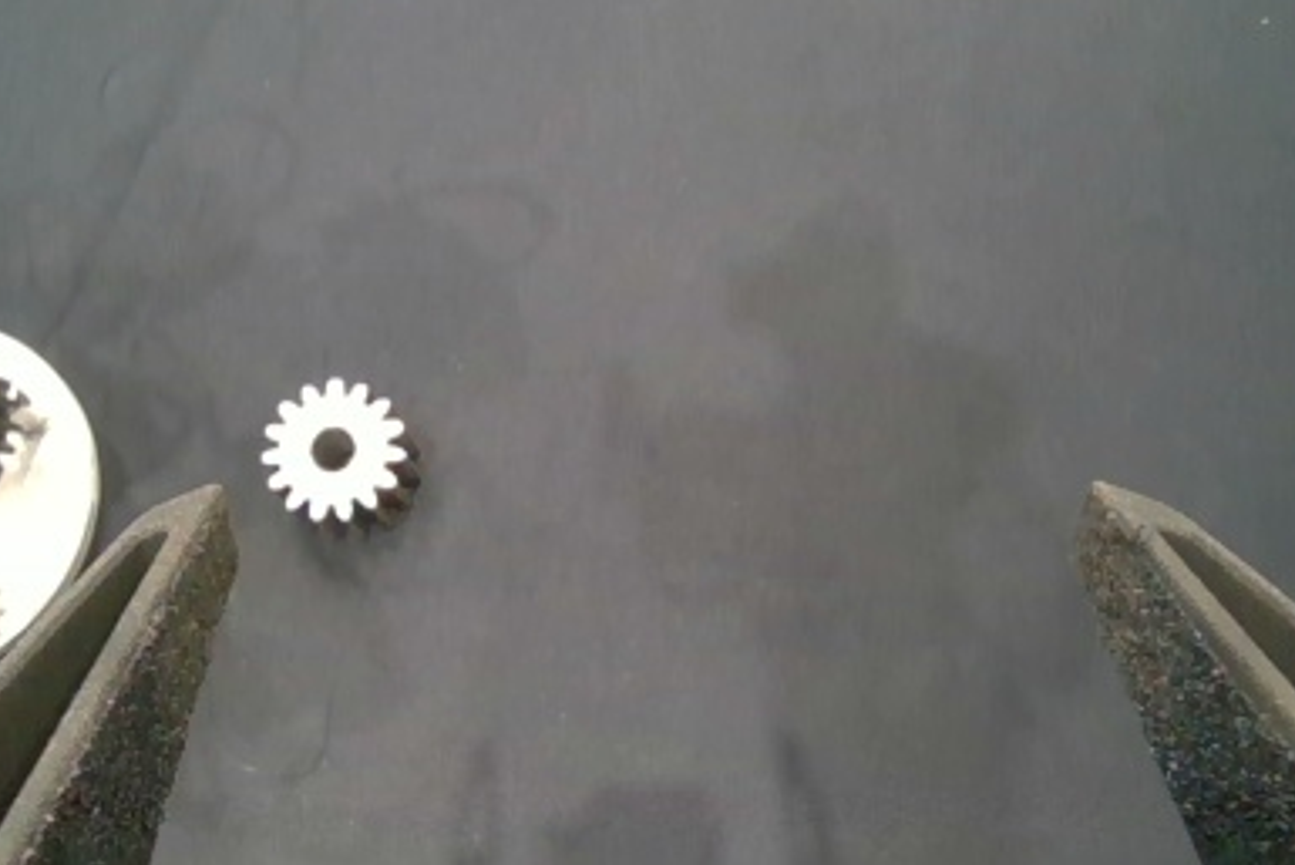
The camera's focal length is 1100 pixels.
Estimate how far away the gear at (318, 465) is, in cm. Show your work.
Physical size ≈ 5.0 cm
Endpoints: (269, 482), (406, 436)
Size in pixels = √((406 - 269)² + (482 - 436)²) = 145 px
Distance from the camera = focal length · physical size / size in pixels = 1100 · 5.0 / 145 = 37.9 cm
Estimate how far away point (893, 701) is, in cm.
37.6
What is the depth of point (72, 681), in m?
0.095
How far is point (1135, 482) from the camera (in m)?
0.382
